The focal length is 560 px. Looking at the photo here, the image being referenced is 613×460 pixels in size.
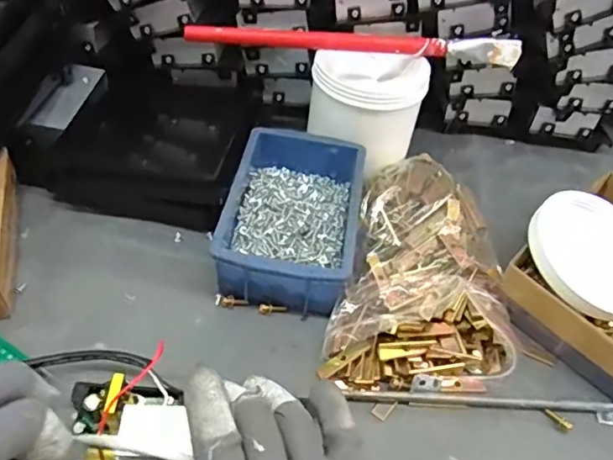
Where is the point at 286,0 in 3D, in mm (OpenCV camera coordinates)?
(-17, -196, 475)

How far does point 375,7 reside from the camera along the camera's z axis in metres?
0.482

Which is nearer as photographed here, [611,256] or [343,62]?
[611,256]

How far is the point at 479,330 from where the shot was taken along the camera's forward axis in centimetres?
38.4

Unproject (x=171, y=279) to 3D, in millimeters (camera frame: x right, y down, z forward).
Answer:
(-97, 36, 401)

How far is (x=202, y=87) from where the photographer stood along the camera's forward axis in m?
0.528

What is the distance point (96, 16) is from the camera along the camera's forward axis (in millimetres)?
490

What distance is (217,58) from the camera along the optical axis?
505 millimetres

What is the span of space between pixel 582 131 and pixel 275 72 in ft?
0.999

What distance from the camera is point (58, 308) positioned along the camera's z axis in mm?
374

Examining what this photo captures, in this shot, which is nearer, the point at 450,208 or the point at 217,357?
the point at 217,357

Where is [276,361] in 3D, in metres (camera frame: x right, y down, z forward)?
(-0.020, 0.086, 0.364)

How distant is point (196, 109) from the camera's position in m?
0.540

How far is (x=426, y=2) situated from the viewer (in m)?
0.468

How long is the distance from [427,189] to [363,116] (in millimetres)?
82

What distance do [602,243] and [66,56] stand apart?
1.512 feet

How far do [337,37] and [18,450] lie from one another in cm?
36.5

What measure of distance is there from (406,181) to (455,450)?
19.2cm

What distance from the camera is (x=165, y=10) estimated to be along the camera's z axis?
18.86 inches

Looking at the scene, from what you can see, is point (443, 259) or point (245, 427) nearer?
point (245, 427)

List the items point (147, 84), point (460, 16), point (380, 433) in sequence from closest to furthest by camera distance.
point (380, 433), point (460, 16), point (147, 84)

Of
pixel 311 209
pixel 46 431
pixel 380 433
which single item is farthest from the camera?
pixel 311 209

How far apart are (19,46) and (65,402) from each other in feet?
0.858
